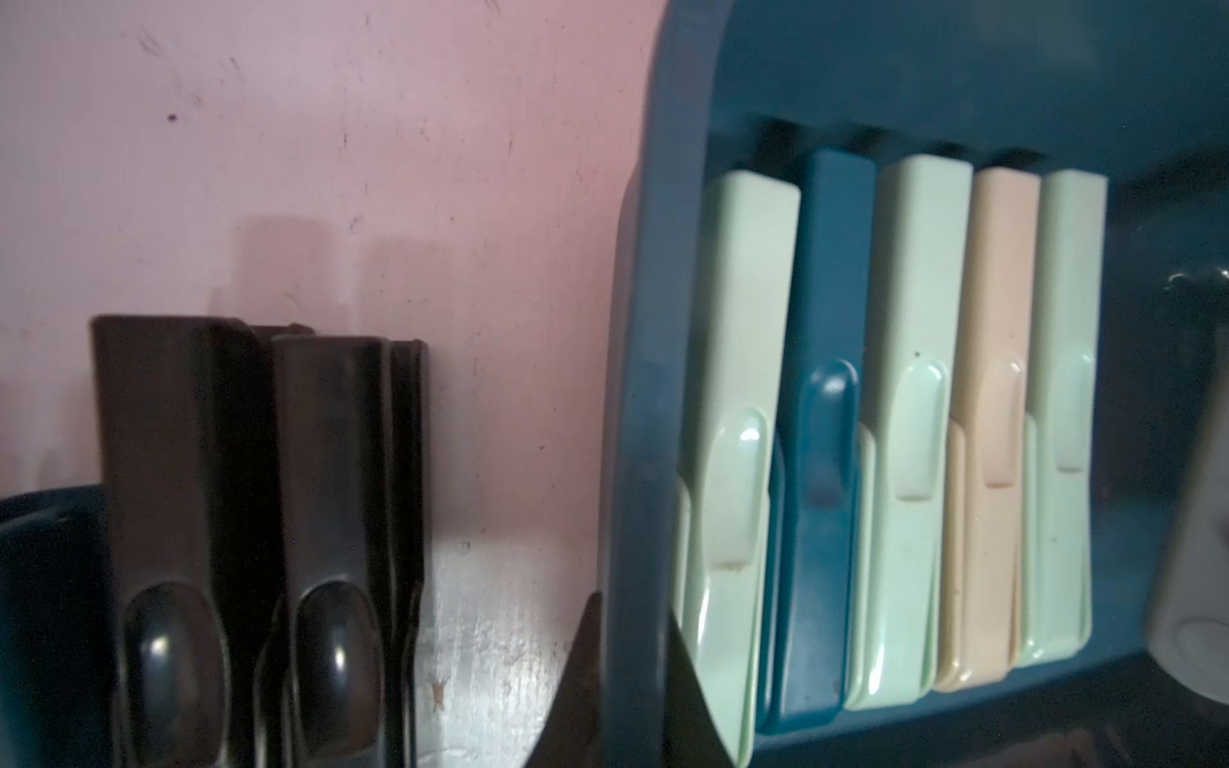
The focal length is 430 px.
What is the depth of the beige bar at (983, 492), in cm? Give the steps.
True span ~ 13.9 cm
Endpoints: (973, 685), (1002, 168)
Span in the image = sqrt((1002 - 973)**2 + (685 - 168)**2) = 518 px
Depth = focal length * true span / span in the image = 430 * 13.9 / 518 = 11.5 cm
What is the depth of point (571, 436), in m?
0.13
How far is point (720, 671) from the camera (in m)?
0.10
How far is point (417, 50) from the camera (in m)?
0.12
